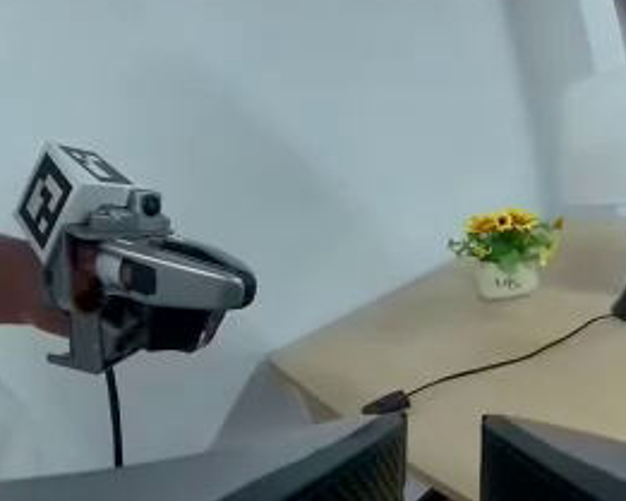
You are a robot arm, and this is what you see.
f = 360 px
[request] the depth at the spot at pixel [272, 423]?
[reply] The camera is 775 mm from the spot at pixel [272, 423].
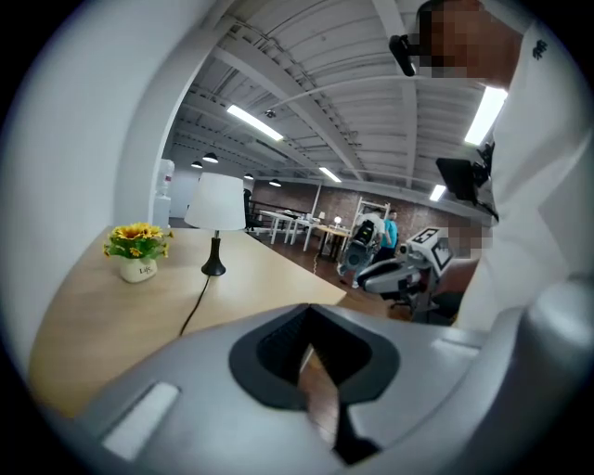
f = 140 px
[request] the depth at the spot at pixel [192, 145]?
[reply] The camera is 4157 mm from the spot at pixel [192, 145].
